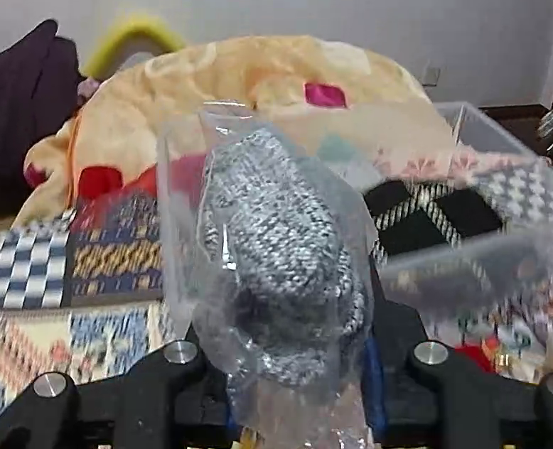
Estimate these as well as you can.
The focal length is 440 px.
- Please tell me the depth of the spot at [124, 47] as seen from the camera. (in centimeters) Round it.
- That's 141 cm.
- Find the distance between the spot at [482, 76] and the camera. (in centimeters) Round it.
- Around 194 cm.
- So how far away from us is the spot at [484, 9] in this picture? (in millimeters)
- 1703 mm from the camera.
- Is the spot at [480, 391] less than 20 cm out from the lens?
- yes
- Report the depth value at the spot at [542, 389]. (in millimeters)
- Looks like 66 mm.
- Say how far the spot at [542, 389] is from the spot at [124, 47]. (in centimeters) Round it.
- That's roughly 162 cm.
